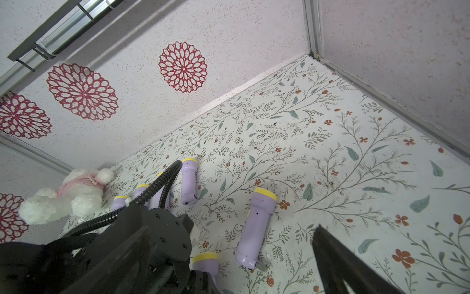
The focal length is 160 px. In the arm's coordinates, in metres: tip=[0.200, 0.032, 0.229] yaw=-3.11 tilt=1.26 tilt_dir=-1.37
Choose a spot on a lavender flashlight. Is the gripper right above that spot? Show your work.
Lavender flashlight: at (263, 198)
Going straight down, the gripper lands at: (305, 282)
Error right in the image ~ -0.035 m
Error up in the image ~ 0.110 m
Image right, in the arm's axes = (cos(yaw), sin(yaw)) = (cos(-3.11), sin(-3.11)) = (-1.000, -0.032)
Image up, in the arm's axes = (-sin(yaw), cos(yaw)) = (0.032, -1.000)
Move = error right * image right + error up * image up = -0.035 * (-1.000, -0.032) + 0.110 * (0.032, -1.000) = (0.039, -0.109) m
Target = tip + move = (0.200, 0.032) + (0.039, -0.109) = (0.239, -0.077) m
Distance to move = sqrt(0.039**2 + (-0.109)**2) = 0.116 m
Lined up (within 0.02 m)? 0.116 >= 0.02, so no
